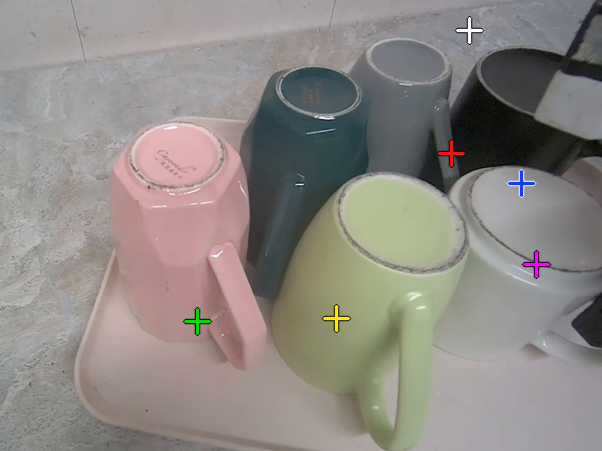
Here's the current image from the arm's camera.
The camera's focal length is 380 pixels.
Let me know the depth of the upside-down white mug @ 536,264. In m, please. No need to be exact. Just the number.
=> 0.22
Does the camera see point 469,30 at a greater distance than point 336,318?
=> Yes
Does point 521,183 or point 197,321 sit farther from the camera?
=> point 521,183
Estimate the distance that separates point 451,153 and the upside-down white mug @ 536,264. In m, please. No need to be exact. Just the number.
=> 0.10
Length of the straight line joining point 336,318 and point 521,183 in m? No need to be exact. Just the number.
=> 0.14
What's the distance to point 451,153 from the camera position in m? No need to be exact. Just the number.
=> 0.30
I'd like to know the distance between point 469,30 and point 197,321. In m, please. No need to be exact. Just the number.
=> 0.52
